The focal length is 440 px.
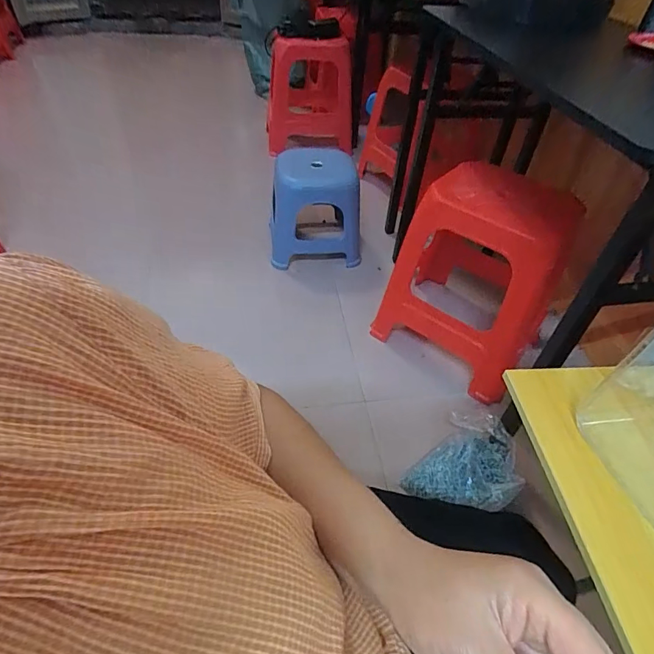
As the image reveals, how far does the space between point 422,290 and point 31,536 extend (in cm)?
138.7

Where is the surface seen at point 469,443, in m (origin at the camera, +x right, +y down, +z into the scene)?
(0.300, 0.243, 0.919)

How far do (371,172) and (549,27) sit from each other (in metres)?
1.001

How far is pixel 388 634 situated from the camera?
31.7 centimetres

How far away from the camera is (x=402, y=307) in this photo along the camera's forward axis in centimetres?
122.7

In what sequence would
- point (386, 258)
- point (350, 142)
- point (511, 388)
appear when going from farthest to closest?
point (350, 142), point (386, 258), point (511, 388)

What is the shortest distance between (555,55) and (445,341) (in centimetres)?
80.9

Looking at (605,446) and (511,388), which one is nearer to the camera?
(605,446)

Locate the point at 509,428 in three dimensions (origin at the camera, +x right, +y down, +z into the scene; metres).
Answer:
(0.384, 0.212, 0.914)

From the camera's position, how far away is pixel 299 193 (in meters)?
1.400

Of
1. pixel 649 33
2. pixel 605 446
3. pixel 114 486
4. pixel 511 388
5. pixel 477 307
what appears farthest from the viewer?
pixel 477 307

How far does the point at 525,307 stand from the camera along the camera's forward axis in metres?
1.063

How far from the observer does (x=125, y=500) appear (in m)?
0.194

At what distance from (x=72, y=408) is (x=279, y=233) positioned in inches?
52.97

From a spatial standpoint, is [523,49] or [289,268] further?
[289,268]

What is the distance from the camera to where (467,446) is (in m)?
0.921

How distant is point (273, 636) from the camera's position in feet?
0.675

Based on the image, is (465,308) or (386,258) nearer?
(465,308)

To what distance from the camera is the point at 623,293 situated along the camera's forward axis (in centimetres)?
69.3

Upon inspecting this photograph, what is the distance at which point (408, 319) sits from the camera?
1.227m

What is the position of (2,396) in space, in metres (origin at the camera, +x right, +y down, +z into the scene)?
(-0.135, 0.029, 0.183)

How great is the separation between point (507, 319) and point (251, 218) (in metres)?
0.969

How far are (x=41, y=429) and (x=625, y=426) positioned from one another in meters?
0.508
